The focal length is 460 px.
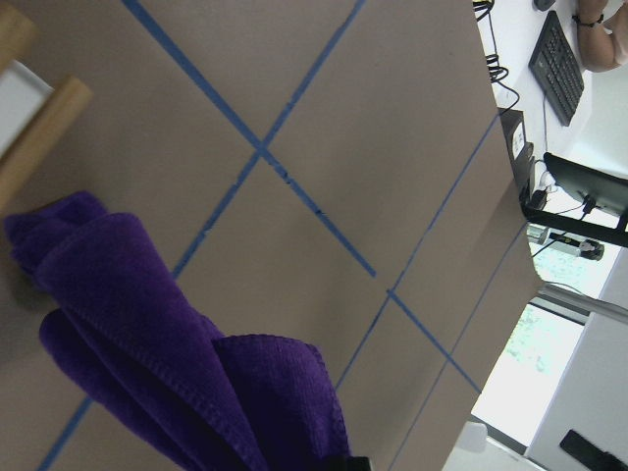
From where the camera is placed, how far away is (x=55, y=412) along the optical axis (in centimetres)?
39.9

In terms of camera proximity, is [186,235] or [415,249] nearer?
[186,235]

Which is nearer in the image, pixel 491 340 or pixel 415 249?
pixel 415 249

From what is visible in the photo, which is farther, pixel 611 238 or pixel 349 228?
pixel 611 238

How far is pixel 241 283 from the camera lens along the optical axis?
513mm

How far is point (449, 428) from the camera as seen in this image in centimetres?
128.1

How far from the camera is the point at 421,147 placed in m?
0.696

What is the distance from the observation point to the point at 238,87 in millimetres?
429

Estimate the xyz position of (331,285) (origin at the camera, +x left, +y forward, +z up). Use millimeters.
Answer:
(-23, 640, -66)

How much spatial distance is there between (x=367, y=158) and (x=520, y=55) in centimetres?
68.4

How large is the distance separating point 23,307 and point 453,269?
0.778 metres

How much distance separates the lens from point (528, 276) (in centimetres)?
136.0

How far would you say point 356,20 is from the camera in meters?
0.512

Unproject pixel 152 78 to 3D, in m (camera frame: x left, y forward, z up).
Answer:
(0.131, 0.369, 0.129)

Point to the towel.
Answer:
(168,373)

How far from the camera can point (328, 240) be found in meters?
0.604

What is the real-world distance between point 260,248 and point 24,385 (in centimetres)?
25.4

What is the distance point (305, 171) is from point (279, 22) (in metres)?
0.161
